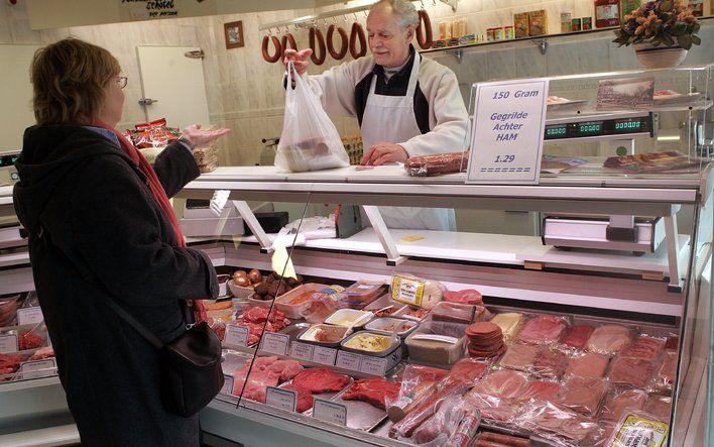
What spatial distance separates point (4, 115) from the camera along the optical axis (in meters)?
6.89

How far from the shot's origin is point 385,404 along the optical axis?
7.30 ft

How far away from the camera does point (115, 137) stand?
1.96 metres

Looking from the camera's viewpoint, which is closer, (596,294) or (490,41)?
(596,294)

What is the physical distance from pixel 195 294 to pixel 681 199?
1.47 m

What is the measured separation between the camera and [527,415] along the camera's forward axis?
2049mm

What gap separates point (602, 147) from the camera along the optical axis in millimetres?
2047

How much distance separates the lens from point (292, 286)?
3051mm

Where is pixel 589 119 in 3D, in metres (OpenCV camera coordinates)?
(0.75, -0.33, 2.01)

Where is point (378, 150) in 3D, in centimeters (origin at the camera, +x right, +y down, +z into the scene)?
(10, -33, 288)

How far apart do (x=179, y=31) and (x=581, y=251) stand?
7.28 meters

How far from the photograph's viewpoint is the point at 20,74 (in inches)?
277

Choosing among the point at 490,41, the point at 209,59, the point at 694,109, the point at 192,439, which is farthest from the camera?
the point at 209,59

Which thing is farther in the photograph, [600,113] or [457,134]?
[457,134]

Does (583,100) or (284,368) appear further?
(284,368)

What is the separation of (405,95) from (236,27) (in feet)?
17.3

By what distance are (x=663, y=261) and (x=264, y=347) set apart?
1.58m

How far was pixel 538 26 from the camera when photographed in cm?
595

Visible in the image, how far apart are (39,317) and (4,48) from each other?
476cm

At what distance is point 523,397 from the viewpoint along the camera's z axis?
2.16 m

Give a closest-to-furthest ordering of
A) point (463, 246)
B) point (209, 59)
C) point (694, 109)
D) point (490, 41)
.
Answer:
point (694, 109)
point (463, 246)
point (490, 41)
point (209, 59)

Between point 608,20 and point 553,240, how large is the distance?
12.9 ft

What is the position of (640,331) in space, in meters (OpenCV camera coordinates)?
(1.06, 0.40, 2.34)
